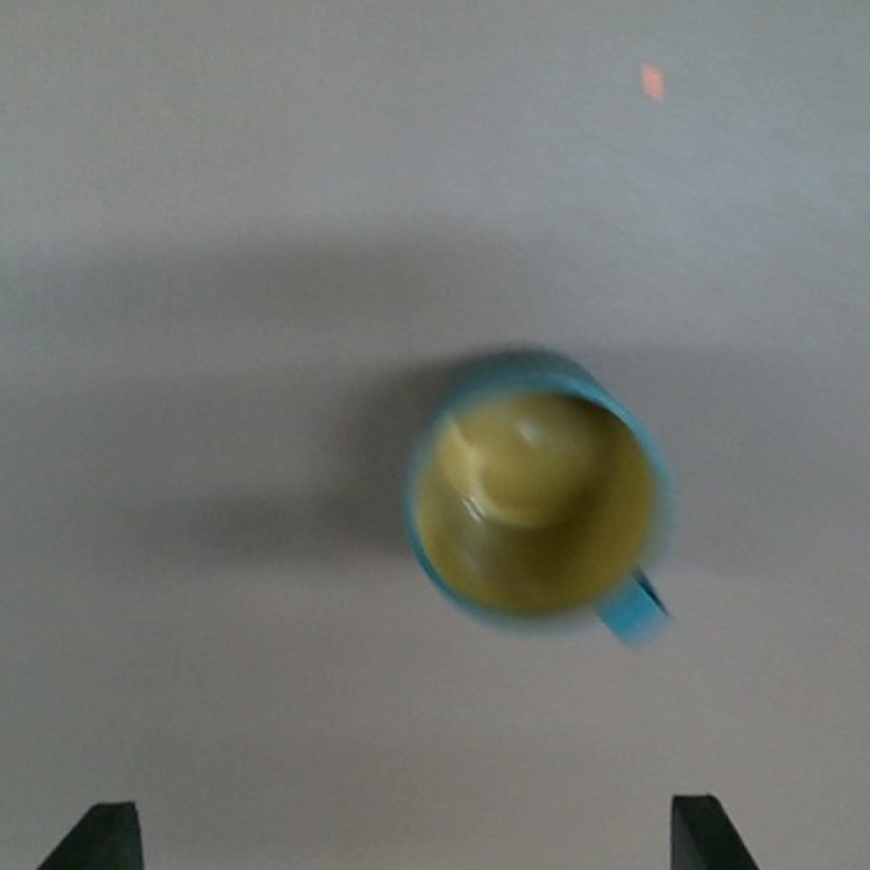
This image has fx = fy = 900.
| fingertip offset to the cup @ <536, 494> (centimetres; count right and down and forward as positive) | 4.2, -3.2, 21.4 |
